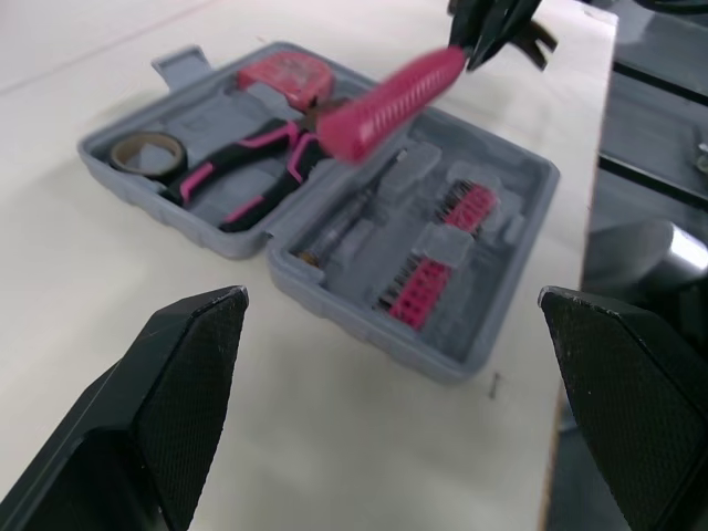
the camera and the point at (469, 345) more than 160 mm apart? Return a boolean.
True
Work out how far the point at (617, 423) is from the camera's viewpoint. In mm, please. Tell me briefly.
The distance between the lens and the point at (617, 423) is 74 mm.
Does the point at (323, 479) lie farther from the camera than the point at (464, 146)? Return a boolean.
False
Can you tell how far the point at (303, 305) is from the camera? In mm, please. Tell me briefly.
The point at (303, 305) has a depth from the camera of 218 mm.
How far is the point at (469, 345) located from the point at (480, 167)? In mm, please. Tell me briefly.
The point at (480, 167) lies at a distance from the point at (469, 345) of about 139 mm.
